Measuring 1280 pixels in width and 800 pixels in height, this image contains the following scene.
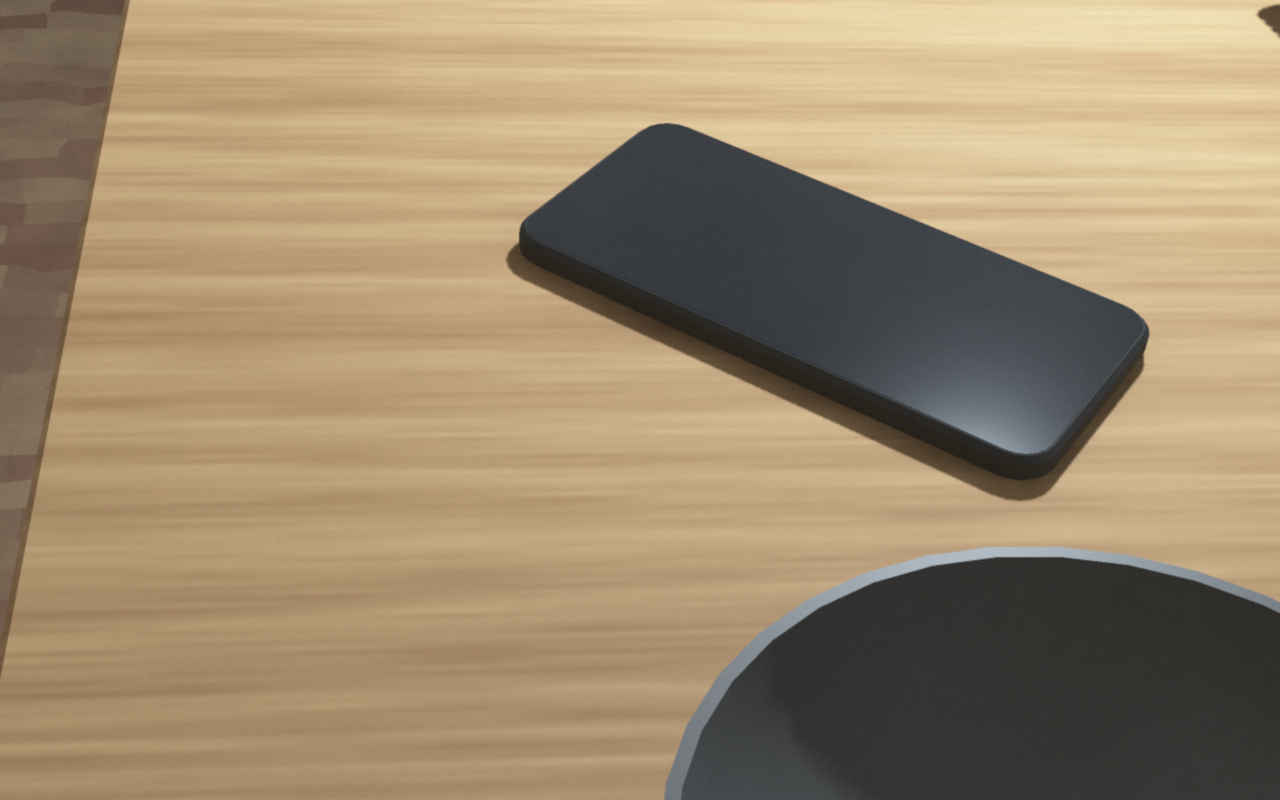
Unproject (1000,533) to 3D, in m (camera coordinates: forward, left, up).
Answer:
(0.485, -0.085, -0.032)

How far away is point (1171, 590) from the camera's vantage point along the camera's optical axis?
1.369 feet

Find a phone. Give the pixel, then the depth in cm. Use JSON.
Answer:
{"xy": [842, 297], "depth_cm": 53.9}

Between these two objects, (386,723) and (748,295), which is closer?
(386,723)

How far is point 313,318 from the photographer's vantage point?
53.1cm

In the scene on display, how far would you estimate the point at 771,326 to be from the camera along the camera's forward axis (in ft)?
1.730

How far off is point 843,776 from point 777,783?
0.69 inches

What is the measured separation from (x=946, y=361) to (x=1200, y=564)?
8.3 centimetres

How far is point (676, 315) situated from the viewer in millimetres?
533

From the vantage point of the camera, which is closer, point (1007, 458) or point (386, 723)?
point (386, 723)

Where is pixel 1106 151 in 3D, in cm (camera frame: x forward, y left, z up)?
(61.8, -14.1, 7.5)

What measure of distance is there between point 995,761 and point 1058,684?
0.021 m

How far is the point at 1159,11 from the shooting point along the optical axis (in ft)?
2.258

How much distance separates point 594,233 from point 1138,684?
0.205 meters

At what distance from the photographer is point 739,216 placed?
565 millimetres

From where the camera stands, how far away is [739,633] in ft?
1.491

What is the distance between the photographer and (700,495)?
0.488 meters

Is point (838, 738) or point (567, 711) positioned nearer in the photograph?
point (838, 738)
